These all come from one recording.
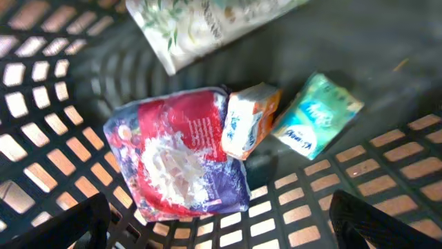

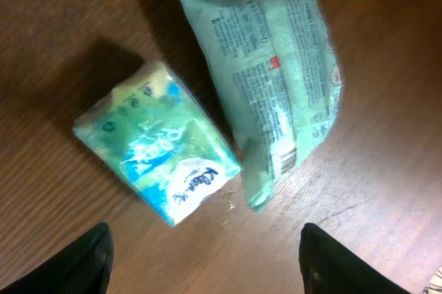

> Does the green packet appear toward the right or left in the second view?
left
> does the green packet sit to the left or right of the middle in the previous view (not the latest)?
right
